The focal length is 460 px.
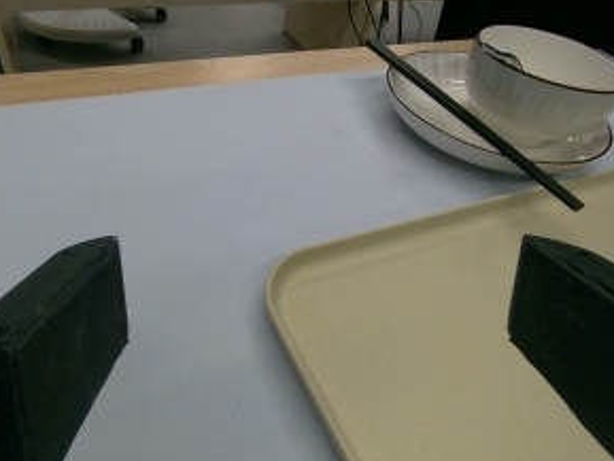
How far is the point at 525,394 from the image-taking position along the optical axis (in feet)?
0.73

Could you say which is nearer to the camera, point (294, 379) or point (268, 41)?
point (294, 379)

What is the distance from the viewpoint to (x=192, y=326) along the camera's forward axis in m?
0.22

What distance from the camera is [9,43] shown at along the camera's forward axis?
1290 mm

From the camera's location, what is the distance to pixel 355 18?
1.66 metres

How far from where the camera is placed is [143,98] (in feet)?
1.19

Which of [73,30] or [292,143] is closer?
[292,143]

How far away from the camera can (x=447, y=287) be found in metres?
0.26

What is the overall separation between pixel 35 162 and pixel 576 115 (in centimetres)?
37.0

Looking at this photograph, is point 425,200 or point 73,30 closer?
point 425,200

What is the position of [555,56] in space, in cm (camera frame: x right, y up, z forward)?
(20.7, 14.6, 40.3)

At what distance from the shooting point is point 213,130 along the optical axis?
346mm

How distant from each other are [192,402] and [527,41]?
39.1 cm

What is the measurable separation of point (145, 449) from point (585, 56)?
0.43m

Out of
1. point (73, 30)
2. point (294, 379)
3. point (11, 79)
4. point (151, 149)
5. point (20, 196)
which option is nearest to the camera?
point (294, 379)

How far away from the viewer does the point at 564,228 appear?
32.3 centimetres

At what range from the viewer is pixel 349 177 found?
1.081 ft

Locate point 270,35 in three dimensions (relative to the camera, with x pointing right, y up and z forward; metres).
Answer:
(-0.166, 0.878, 2.063)

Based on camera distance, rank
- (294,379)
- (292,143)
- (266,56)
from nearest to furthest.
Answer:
1. (294,379)
2. (292,143)
3. (266,56)

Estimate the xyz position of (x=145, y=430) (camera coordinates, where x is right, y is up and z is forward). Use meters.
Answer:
(-0.065, -0.081, 0.181)

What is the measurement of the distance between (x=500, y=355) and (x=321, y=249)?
10.4 centimetres

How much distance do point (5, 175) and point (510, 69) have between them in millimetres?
343

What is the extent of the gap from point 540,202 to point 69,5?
1.30m
